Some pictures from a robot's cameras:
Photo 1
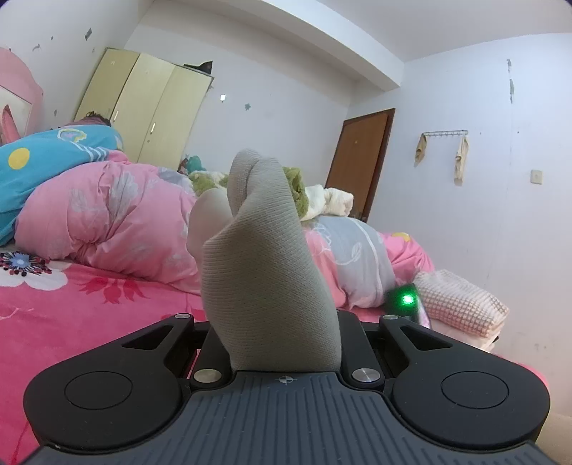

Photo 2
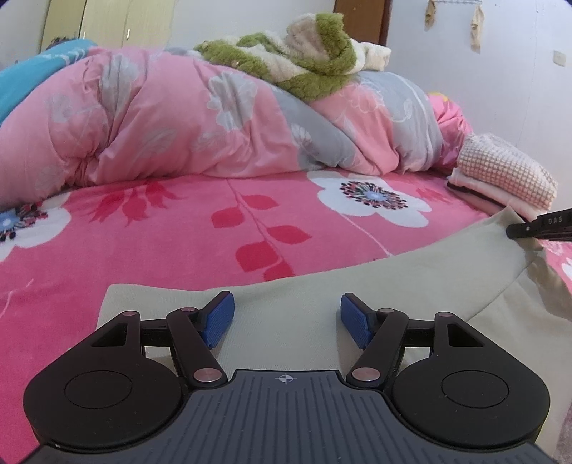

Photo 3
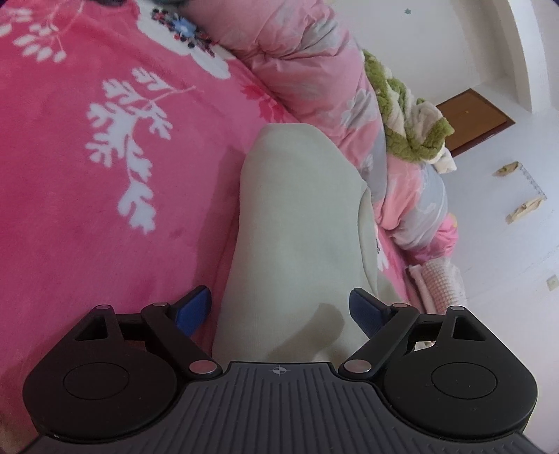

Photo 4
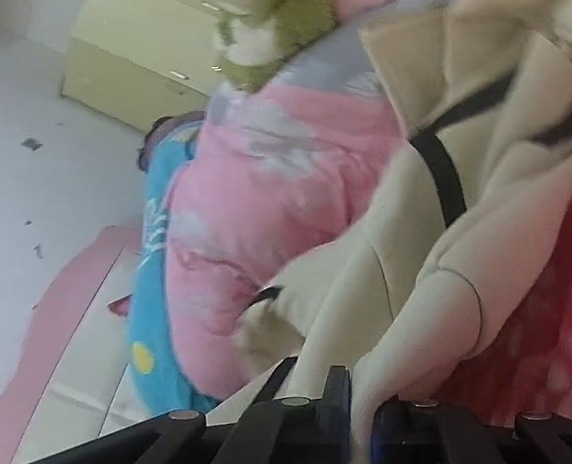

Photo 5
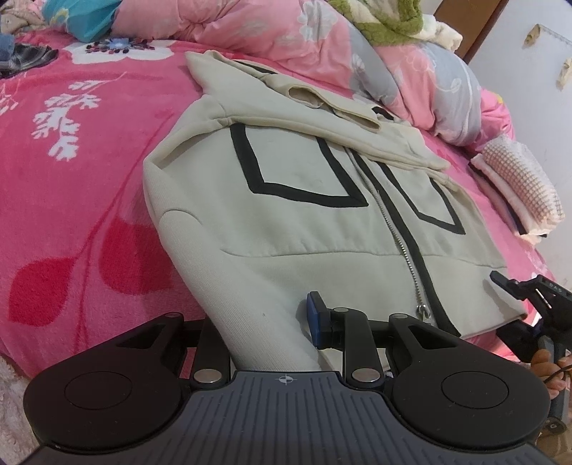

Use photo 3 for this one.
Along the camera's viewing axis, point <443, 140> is 0.52 m out.
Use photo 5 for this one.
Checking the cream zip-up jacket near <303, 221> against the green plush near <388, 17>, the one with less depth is the cream zip-up jacket.
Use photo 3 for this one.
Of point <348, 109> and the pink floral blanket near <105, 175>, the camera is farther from point <348, 109>.
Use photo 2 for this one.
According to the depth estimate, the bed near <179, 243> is 0.26 m from the camera.
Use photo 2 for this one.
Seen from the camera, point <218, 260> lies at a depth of 0.25 m.
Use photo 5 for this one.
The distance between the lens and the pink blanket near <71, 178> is 0.14 m.
